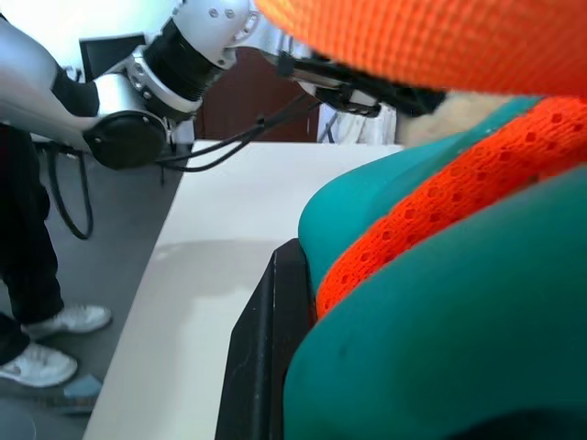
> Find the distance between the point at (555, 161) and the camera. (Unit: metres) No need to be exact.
Maybe 0.06 m.
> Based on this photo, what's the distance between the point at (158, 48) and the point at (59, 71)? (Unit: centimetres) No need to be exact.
Around 8 cm, point to point.
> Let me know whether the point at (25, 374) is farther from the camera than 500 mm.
yes
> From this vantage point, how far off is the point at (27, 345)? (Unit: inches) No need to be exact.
Approximately 37 in.
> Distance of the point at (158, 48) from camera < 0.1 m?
no
